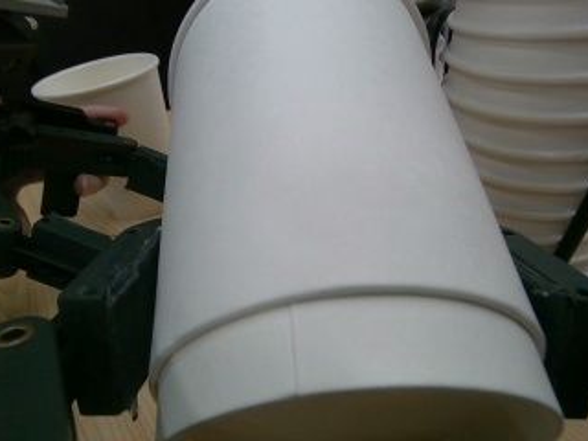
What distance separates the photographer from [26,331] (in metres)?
0.059

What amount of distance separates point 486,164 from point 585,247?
6.0 centimetres

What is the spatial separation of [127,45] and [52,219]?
1.169 meters

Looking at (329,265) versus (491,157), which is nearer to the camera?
(329,265)

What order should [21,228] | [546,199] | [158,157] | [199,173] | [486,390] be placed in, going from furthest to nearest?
[158,157] → [546,199] → [21,228] → [199,173] → [486,390]

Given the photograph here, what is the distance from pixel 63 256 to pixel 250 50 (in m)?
0.094

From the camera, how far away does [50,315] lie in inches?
9.58

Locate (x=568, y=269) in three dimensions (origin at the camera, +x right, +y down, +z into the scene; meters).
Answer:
(0.049, 0.009, 0.073)

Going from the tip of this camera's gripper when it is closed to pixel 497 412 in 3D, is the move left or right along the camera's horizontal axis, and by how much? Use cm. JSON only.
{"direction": "right", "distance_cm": 2.1}

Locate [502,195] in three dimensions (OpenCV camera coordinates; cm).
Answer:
(8.9, -1.1, 17.4)

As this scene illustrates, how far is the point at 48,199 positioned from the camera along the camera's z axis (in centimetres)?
20.1

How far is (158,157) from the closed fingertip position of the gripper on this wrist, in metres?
0.127

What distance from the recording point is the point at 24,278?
276 millimetres

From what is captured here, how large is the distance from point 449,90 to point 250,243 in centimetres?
15.5

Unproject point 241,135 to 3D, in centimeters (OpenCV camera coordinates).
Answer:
(-0.9, -1.5, 6.8)

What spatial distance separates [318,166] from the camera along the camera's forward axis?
6.1cm

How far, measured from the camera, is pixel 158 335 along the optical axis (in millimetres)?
61

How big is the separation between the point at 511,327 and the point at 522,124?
4.89 inches

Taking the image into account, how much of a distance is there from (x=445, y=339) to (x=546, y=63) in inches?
5.16

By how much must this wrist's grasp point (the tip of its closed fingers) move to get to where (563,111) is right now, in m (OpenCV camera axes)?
(0.091, -0.045, 0.032)

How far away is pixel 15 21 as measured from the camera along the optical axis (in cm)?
15.0

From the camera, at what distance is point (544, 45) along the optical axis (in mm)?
136

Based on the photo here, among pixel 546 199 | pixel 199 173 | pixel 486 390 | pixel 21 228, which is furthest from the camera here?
pixel 546 199

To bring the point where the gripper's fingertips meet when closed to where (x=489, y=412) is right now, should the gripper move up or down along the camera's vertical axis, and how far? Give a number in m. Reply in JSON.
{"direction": "down", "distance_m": 0.018}

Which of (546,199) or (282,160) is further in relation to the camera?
(546,199)

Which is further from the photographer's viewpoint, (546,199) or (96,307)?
(546,199)

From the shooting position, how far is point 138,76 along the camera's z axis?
0.848 ft
